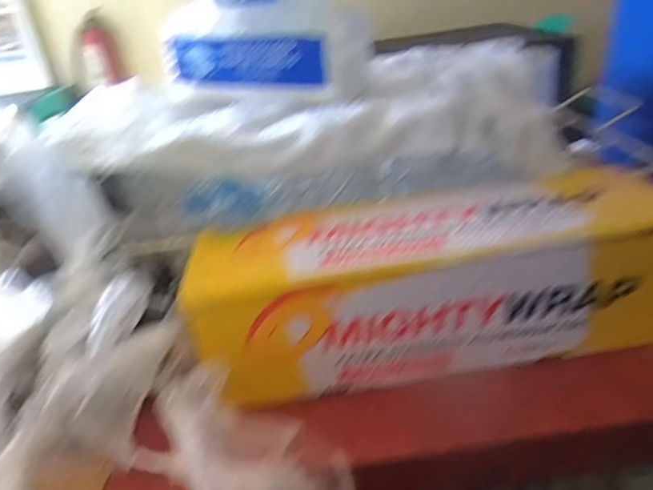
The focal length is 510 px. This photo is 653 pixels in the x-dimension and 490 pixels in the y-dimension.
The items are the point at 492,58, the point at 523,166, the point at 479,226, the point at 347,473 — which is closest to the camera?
the point at 347,473

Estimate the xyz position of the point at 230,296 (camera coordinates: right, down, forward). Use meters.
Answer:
(-0.066, 0.035, 0.351)

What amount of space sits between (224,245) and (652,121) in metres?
0.514

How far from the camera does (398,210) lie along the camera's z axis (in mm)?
402

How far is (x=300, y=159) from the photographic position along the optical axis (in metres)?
0.444

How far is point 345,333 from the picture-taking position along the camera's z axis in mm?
368

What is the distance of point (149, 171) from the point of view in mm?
425

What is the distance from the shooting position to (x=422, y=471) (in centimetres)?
35.4

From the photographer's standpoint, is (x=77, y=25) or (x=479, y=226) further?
(x=77, y=25)

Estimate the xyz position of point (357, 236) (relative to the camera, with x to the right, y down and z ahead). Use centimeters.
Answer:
(2.2, -0.6, 37.4)

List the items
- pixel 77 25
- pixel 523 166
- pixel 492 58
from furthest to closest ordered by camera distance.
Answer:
pixel 77 25 > pixel 492 58 > pixel 523 166

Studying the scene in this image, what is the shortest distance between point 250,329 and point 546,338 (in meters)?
0.223

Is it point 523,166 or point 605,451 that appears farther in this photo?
point 523,166

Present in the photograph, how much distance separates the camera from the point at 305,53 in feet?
1.580

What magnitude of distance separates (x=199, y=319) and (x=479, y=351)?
206mm

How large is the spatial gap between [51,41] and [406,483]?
2.794m

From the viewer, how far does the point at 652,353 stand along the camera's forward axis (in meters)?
0.395

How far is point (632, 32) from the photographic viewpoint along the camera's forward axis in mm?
692

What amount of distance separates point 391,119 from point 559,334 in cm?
22.3

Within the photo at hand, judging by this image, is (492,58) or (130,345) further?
(492,58)

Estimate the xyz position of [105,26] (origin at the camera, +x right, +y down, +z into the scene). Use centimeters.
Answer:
(-103.6, -102.0, 238.8)

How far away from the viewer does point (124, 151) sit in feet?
1.397

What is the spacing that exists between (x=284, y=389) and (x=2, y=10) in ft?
8.839
